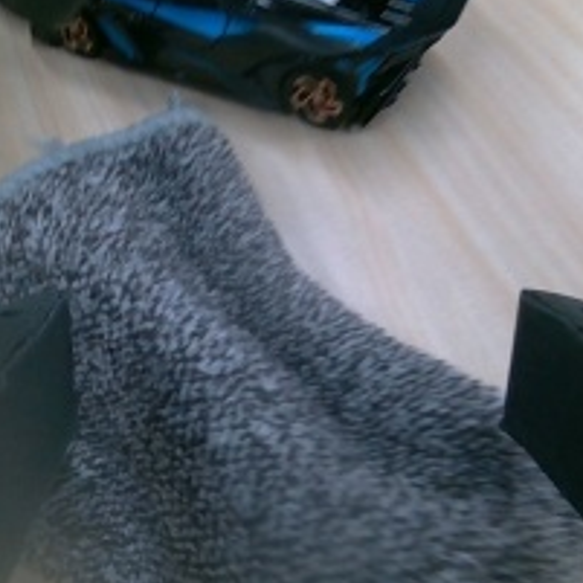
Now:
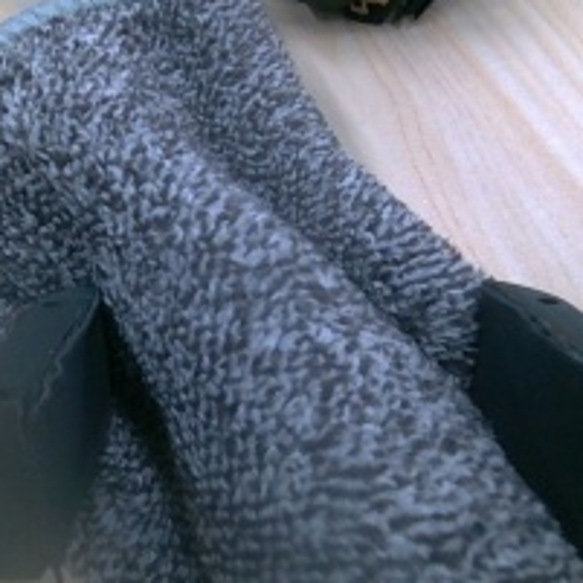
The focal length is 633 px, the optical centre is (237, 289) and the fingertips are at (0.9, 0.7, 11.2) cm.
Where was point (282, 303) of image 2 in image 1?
[233, 405]
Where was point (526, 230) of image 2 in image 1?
[454, 317]
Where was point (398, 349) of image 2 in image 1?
[322, 435]
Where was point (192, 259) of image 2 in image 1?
[170, 367]
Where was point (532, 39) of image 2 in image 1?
[463, 142]
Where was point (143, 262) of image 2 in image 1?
[132, 365]
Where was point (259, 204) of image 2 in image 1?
[222, 322]
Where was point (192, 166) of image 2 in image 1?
[174, 291]
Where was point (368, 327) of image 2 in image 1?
[299, 420]
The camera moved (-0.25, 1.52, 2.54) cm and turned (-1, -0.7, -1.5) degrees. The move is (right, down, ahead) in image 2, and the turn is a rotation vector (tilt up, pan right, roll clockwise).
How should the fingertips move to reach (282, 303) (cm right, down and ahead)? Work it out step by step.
Match in image 1: (233, 405)
Lens distortion: small
Corrected for the turn = (233, 405) rotated by (1, 0.7, 1.5) degrees = (238, 394)
Shift in y = 394 − 303 = 91 px
Pixels from centre = 394 − 289 = 105 px
Depth = (focal length × move down − pixels from centre × move ahead) / shift = (633 × 1.52 − 105 × 2.54) / 91 = (962.16 − 266.7) / 91 = 695.46 / 91 = 7.6 cm
Right of the camera = (x − centre x) × depth / focal length = (282 − 237) × 7.6 / 633 = 0.5 cm
Down from the camera = (y − centre y) × depth / focal length = (303 − 289) × 7.6 / 633 = 0.2 cm
From the fingertips = (right, down, depth) − fingertips = (0.5, 0.2, 7.6) − (0.9, 0.7, 11.2) = (-0.4, -0.5, -3.6) cm
Would closing now pinch that exact spot? maybe
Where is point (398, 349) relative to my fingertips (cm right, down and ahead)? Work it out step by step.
Match in image 1: (322, 435)
Lens distortion: small
Corrected for the turn = (322, 435) rotated by (1, 0.7, 1.5) degrees = (326, 426)
Shift in y = 426 − 349 = 77 px
Pixels from centre = 426 − 289 = 137 px
Depth = (focal length × move down − pixels from centre × move ahead) / shift = (633 × 1.52 − 137 × 2.54) / 77 = (962.16 − 347.98) / 77 = 614.18 / 77 = 8.0 cm
Right of the camera = (x − centre x) × depth / focal length = (398 − 237) × 8.0 / 633 = 2.0 cm
Down from the camera = (y − centre y) × depth / focal length = (349 − 289) × 8.0 / 633 = 0.8 cm
From the fingertips = (right, down, depth) − fingertips = (2.0, 0.8, 8.0) − (0.9, 0.7, 11.2) = (1.1, 0.1, -3.2) cm
Would closing now pinch that exact spot? maybe
